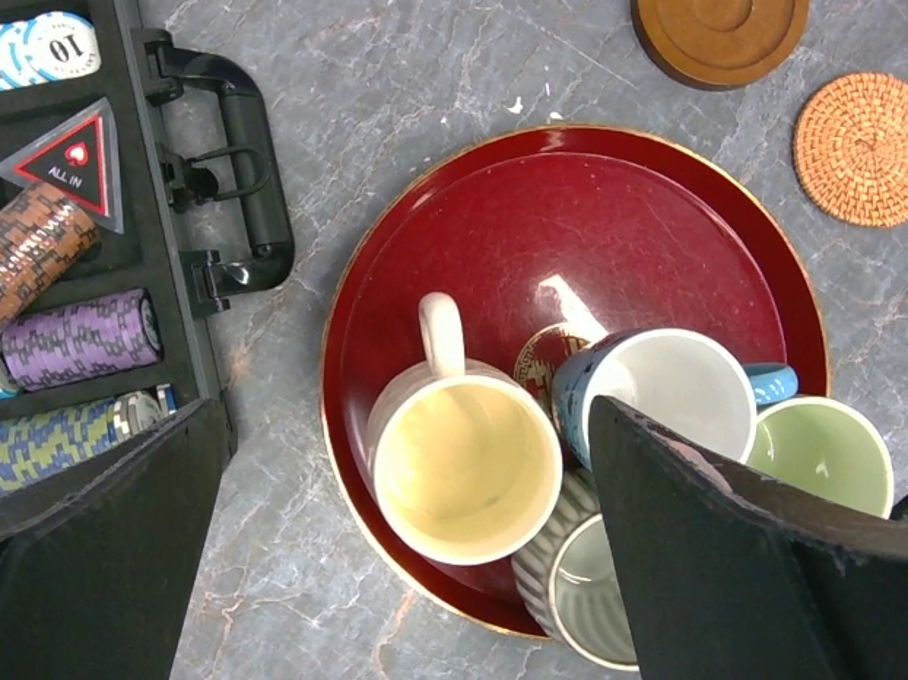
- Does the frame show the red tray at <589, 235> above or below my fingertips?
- Above.
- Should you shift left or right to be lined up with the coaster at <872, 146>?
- Right.
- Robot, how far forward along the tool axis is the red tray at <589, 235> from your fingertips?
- 21.2 cm.
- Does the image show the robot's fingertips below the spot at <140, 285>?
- Yes.
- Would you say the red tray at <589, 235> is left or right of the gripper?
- Right.
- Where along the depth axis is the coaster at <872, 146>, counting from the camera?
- 39.7 cm.
